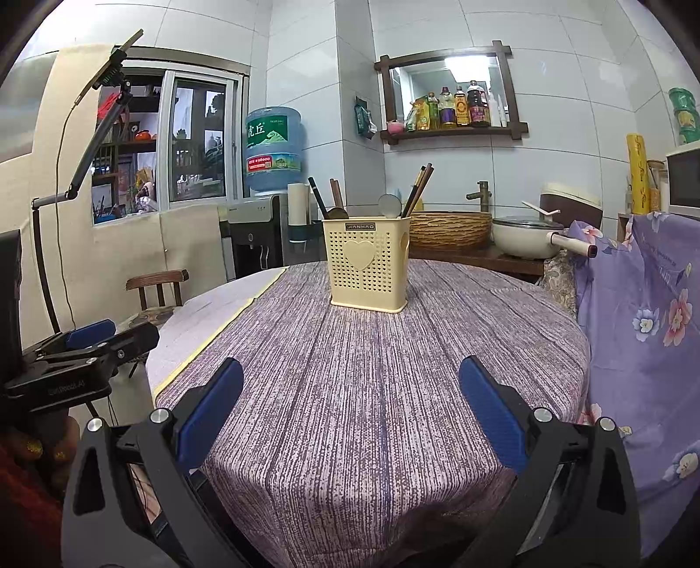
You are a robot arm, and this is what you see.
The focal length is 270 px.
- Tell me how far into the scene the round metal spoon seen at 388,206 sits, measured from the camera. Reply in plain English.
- 384 mm or so.
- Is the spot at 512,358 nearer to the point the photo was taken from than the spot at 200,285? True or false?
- True.
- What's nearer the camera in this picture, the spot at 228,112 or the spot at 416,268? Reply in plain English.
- The spot at 416,268 is closer to the camera.
